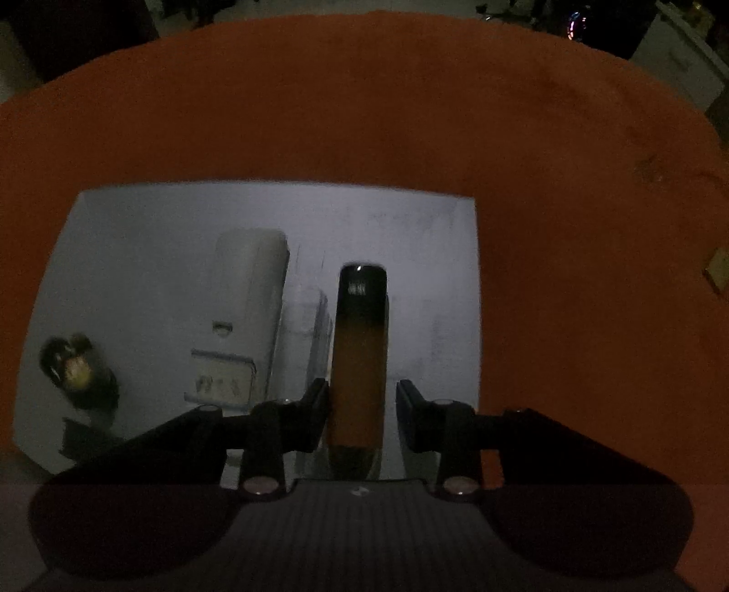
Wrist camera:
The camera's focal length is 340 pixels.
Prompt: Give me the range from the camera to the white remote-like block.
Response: approx. 168 mm

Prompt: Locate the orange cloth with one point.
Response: column 365, row 114

